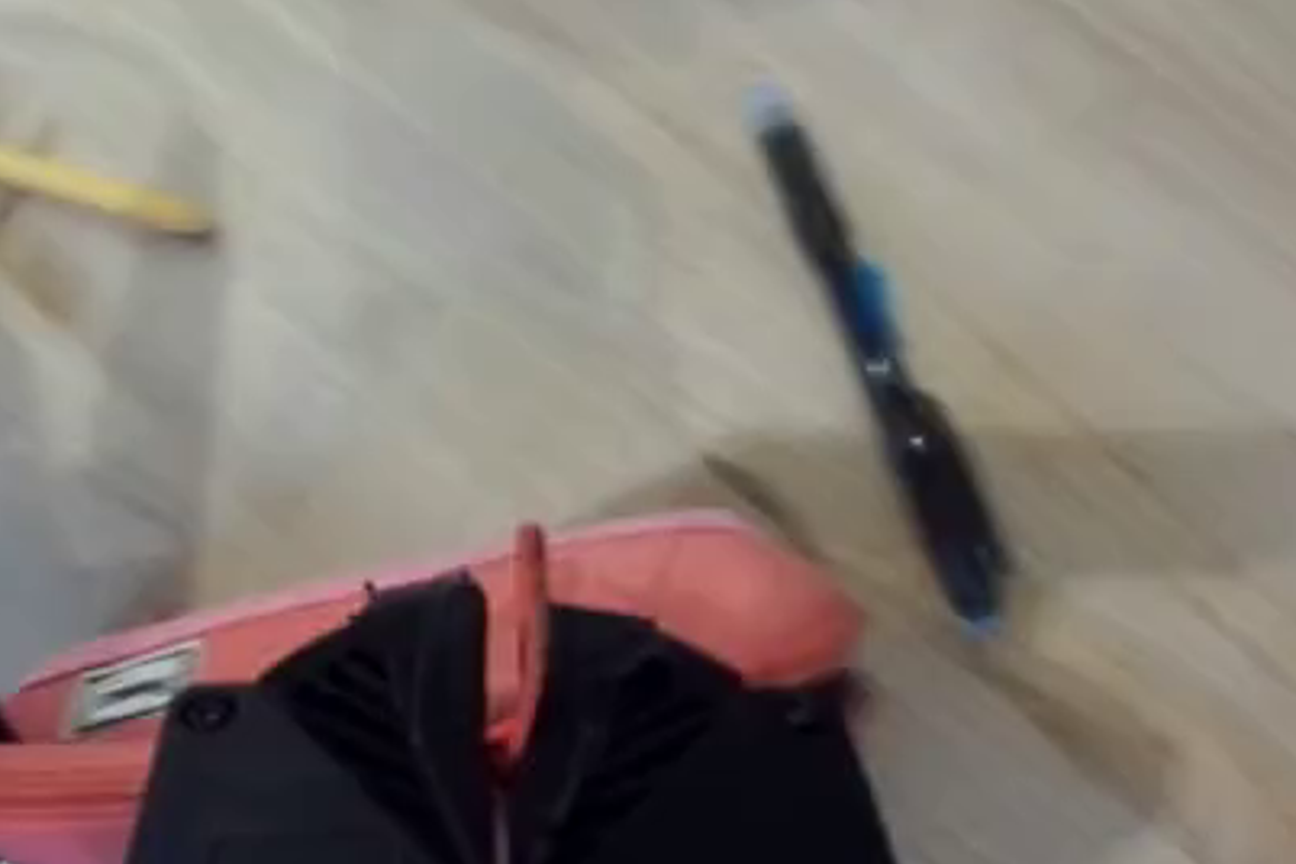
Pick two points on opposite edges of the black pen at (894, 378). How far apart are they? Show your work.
True size: about 14.4 cm
Endpoints: (775, 92), (998, 628)
Size in pixels = sqrt((998 - 775)^2 + (628 - 92)^2) = 581 px
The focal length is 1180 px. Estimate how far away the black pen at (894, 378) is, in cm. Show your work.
Distance from the camera = focal length * true size / size in pixels = 1180 * 14.4 / 581 = 29.2 cm
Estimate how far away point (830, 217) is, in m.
0.288
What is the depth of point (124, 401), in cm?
33.6
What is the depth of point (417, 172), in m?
0.317
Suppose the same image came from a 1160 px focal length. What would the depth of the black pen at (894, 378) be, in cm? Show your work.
Distance from the camera = focal length * true size / size in pixels = 1160 * 14.4 / 581 = 28.8 cm
